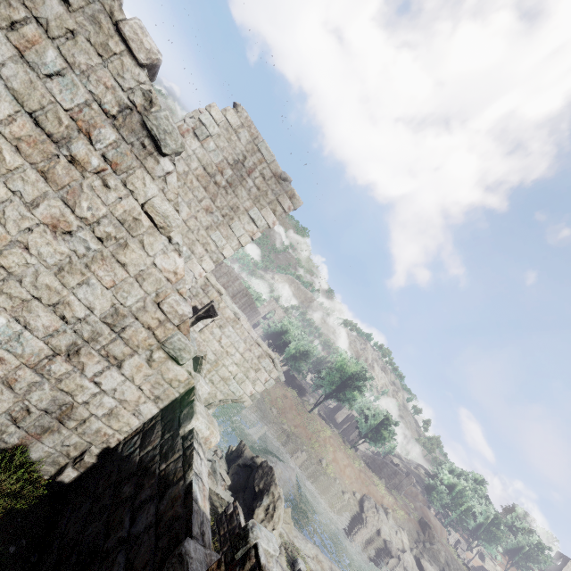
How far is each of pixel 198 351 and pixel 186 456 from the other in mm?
7215

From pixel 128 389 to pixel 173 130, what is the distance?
523 centimetres

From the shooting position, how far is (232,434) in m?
25.1

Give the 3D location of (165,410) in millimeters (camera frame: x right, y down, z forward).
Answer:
(-2647, 2765, 6297)

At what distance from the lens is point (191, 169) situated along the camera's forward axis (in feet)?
32.6

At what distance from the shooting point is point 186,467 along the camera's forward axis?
4652 mm

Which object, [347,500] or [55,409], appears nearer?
[55,409]

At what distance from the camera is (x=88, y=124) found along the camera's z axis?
4.73 m

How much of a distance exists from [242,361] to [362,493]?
42488 millimetres

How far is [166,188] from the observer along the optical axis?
5.39 m

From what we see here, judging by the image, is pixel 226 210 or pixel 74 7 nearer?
pixel 74 7

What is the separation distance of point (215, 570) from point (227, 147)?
35.4 feet

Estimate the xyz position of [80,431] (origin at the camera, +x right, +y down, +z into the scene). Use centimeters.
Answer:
(-419, 299, 585)

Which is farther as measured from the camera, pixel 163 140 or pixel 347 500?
pixel 347 500

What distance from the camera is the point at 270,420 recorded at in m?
37.9

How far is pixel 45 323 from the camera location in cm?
514

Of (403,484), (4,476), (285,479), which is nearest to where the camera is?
(4,476)

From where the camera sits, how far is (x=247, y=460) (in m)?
13.5

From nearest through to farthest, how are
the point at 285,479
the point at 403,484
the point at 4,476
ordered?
the point at 4,476 < the point at 285,479 < the point at 403,484

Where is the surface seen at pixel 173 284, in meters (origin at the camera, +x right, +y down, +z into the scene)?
(-2.30, -0.03, 5.86)

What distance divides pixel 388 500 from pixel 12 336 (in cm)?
5425

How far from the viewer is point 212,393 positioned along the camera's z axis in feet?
40.3

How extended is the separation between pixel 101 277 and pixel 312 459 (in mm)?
42575
